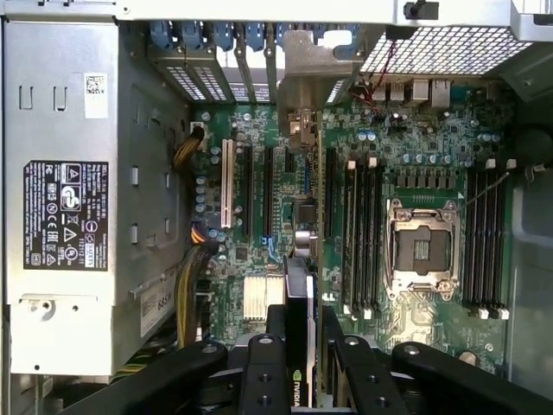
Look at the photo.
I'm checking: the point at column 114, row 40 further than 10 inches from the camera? No
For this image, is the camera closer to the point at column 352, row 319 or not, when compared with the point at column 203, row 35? No
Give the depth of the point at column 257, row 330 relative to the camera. 13.7 inches
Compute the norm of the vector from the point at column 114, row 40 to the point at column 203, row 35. 2.3 inches
